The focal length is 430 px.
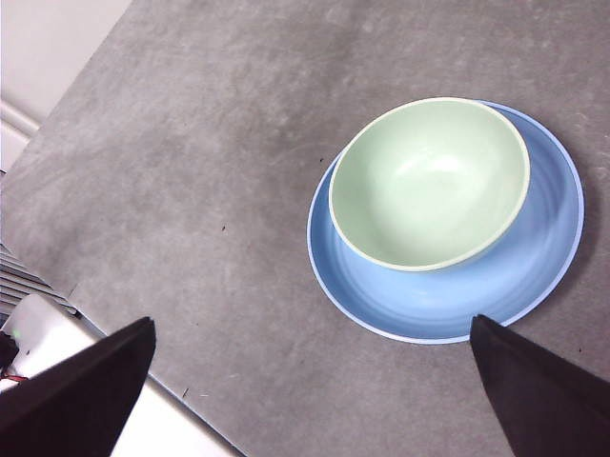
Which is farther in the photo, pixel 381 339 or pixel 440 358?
pixel 381 339

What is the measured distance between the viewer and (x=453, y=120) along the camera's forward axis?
1.066 ft

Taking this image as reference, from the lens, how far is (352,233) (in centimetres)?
31.0

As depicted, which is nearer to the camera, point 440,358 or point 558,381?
point 558,381

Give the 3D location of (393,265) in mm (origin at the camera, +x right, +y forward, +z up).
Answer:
(54, 290, -26)

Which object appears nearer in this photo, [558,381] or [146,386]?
[558,381]

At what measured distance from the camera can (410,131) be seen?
34.8 centimetres

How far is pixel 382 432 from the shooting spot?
29.3 cm

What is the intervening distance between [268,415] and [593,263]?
25.4 centimetres

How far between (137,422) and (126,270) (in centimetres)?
16.0

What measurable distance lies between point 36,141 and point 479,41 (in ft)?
2.166

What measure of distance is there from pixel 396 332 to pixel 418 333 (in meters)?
0.015

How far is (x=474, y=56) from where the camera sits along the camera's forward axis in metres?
0.390

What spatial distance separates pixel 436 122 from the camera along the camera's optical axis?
334 millimetres

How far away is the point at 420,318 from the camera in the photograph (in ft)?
1.004

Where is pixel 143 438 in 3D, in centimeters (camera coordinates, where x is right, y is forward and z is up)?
(-14.6, 37.2, -18.2)

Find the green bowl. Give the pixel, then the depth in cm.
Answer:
[429, 184], 35.9 cm

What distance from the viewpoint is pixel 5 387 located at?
0.468 m
